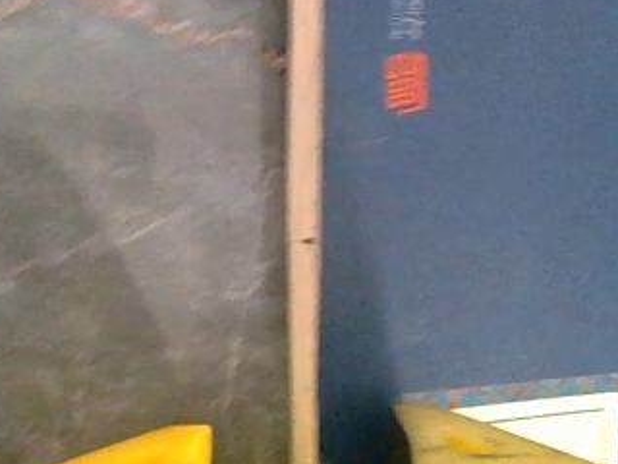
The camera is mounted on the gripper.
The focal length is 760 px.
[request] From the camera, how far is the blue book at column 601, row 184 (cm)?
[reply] About 10.6 centimetres
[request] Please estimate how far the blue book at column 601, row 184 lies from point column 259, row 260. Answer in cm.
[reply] About 4.9 centimetres
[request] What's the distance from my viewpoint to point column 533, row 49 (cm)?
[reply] About 10.1 centimetres
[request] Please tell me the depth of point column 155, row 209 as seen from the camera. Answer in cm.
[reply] About 9.1 centimetres
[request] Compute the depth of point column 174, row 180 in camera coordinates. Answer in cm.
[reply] About 9.1 centimetres
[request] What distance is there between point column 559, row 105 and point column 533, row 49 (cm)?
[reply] About 0.8 centimetres
